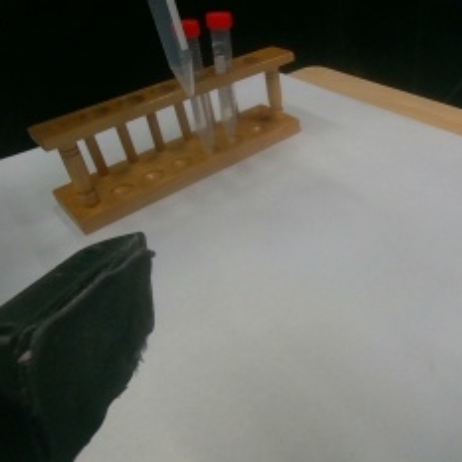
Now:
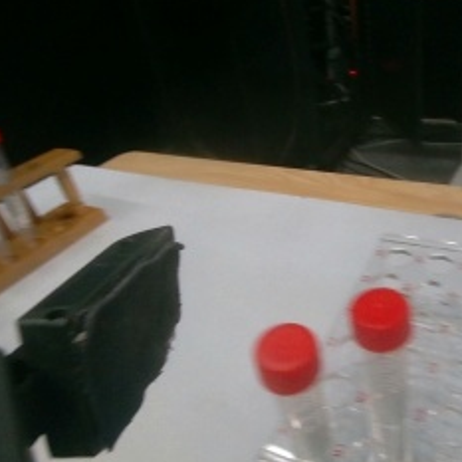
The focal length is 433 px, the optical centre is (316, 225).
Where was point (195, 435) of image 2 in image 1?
[399, 391]
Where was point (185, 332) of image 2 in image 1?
[385, 273]
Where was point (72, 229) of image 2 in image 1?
[268, 132]
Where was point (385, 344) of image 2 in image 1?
out of view
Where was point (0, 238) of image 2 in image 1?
[207, 126]
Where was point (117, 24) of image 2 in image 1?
out of view
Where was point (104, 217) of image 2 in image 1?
[298, 128]
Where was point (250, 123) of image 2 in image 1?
[418, 61]
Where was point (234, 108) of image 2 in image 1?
[406, 41]
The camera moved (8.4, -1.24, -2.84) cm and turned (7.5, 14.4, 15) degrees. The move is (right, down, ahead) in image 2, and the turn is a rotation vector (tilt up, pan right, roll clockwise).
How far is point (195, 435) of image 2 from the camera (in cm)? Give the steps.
In image 1: (399, 391)
Lens distortion: small
Without the rotation = (399, 391) rotated by (-7.5, -14.4, -15) degrees = (341, 439)
Disparity in x = 341 - 195 = 146 px
Pixels from centre = 341 - 316 = 25 px
Depth = (focal length * move right - pixels from centre * move ahead) / disparity = (433 * 8.4 - 25 * (-2.84)) / 146 = (3637.2 - (-71)) / 146 = 3708.2 / 146 = 25.4 cm
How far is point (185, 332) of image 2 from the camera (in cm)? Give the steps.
In image 1: (385, 273)
Lens distortion: small
Without the rotation = (385, 273) rotated by (-7.5, -14.4, -15) degrees = (295, 325)
Disparity in x = 295 - 185 = 110 px
Pixels from centre = 295 - 316 = -21 px
Depth = (focal length * move right - pixels from centre * move ahead) / disparity = (433 * 8.4 - (-21) * (-2.84)) / 110 = (3637.2 - 59.64) / 110 = 3577.56 / 110 = 32.5 cm
